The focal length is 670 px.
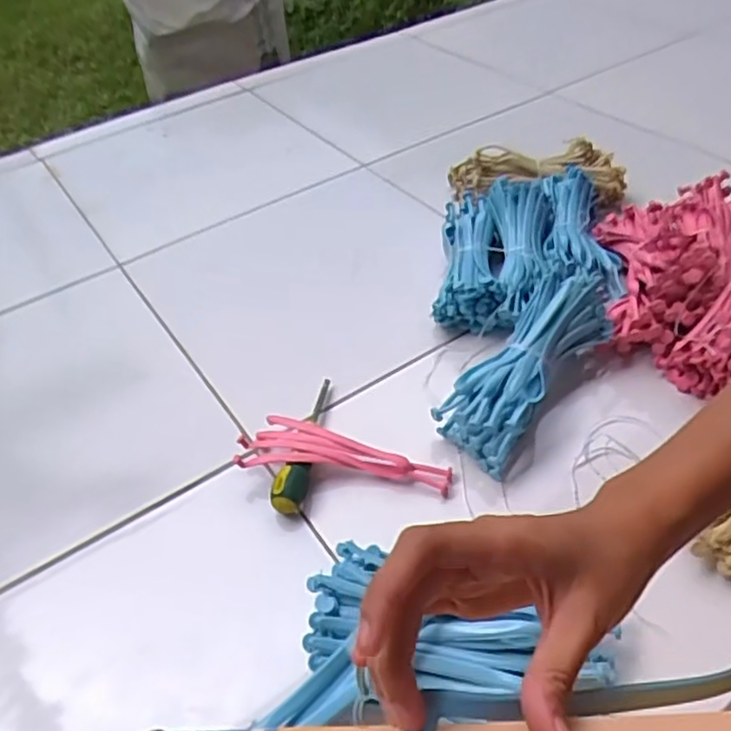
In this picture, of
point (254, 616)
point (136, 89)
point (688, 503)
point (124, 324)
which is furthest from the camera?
point (136, 89)

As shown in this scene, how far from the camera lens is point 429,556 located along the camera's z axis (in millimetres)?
233

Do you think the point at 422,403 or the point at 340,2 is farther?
the point at 340,2

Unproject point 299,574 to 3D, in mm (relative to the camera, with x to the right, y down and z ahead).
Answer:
(-62, 199, 637)

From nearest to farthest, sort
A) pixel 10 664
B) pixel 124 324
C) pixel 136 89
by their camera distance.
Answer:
pixel 10 664 → pixel 124 324 → pixel 136 89

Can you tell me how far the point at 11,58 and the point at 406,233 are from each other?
1.769 m

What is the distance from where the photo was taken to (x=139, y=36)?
1.440 m

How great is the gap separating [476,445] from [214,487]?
242 mm

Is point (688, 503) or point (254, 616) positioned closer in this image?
point (688, 503)

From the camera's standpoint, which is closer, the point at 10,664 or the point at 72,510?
the point at 10,664

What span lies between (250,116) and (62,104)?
92.8cm

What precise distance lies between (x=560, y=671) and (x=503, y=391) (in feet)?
1.247

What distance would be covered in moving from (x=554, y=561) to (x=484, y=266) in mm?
520

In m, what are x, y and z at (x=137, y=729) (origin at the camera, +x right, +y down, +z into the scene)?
(-0.201, 0.322, 0.591)

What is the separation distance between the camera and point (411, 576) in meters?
0.229

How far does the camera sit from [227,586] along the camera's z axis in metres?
0.621

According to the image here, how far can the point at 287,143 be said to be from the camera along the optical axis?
1096 millimetres

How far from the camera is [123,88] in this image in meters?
1.967

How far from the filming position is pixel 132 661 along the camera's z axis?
0.594 m

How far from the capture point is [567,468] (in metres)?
0.599

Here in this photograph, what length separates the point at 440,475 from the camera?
588 mm

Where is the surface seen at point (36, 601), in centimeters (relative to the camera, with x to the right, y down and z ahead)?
(-27.6, 19.8, 56.2)

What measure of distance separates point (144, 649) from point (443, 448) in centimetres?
32.6
